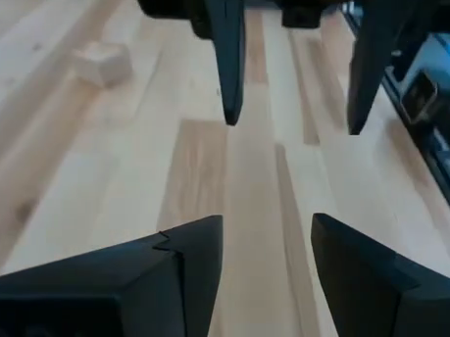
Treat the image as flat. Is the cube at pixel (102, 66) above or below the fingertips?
Above
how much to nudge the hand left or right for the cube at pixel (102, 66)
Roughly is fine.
Left: 15 centimetres
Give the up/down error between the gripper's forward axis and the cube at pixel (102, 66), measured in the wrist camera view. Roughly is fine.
Up: 5 centimetres
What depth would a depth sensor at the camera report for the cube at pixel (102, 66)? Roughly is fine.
32 centimetres
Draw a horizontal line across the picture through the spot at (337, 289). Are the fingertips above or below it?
Above
